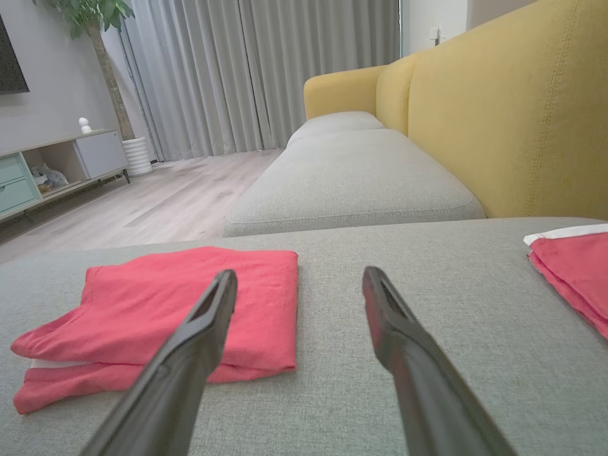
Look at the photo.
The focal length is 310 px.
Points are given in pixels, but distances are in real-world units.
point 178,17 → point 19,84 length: 1.748 m
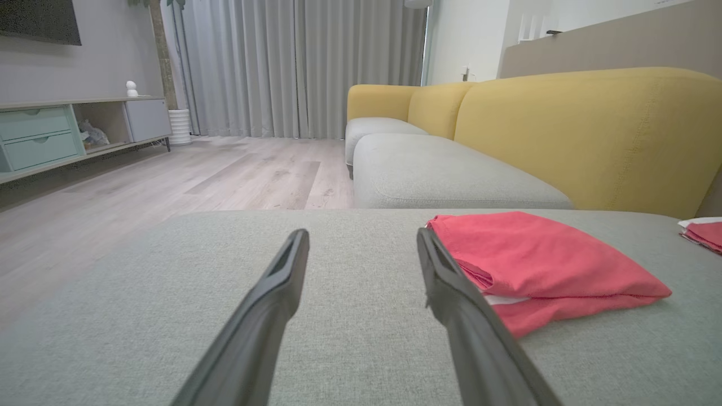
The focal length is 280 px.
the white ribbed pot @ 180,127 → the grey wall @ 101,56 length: 0.811 m
